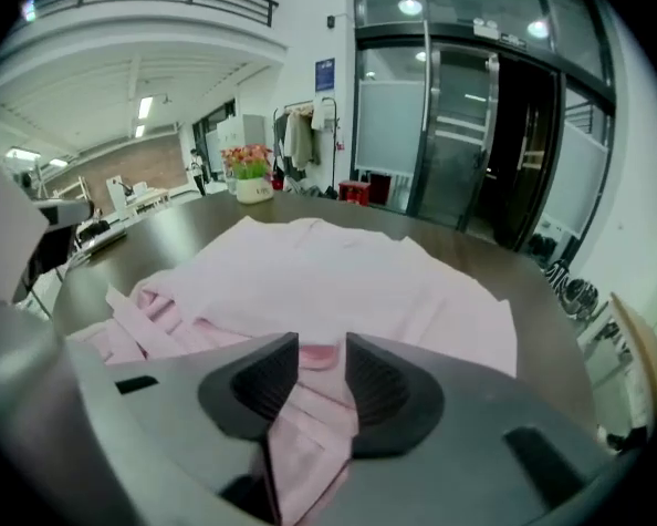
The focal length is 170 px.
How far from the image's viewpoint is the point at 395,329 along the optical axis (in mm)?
159

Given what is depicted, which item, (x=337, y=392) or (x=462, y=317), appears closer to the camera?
(x=337, y=392)

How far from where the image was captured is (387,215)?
43.4 cm

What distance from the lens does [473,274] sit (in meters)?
0.245

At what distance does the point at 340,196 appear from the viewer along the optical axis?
78.46 inches

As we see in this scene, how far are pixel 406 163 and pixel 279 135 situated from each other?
171.2 cm

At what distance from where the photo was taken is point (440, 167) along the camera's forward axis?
166.1 cm

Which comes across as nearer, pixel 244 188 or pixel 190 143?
pixel 244 188

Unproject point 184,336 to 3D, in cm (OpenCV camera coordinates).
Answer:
(-14.3, 7.6, 12.8)

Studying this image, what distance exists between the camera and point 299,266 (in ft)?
0.772

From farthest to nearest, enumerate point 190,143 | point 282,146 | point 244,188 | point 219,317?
point 190,143
point 282,146
point 244,188
point 219,317

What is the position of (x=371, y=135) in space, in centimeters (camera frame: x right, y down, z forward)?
(60.3, -173.6, 190.9)

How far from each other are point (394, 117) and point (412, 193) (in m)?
1.017

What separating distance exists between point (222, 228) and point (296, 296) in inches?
11.21

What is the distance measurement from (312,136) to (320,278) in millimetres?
2264

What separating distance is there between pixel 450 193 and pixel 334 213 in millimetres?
2158

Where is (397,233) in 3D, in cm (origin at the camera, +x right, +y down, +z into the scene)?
(15.3, -6.5, 35.1)

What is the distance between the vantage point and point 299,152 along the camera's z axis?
172.3 cm

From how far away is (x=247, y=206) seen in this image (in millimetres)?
467

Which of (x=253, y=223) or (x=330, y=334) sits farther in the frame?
(x=253, y=223)

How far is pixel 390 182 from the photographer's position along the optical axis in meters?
2.181

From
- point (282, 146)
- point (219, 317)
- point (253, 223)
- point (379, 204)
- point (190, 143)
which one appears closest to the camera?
point (219, 317)

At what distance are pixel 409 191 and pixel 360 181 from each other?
0.819m
